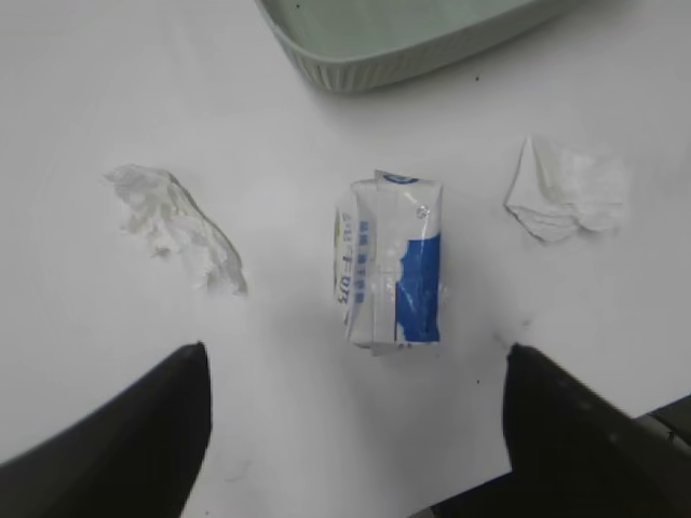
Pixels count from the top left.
I need the distance from the fingertips to the carton seen at (389,260).

Approximately 0.093 metres

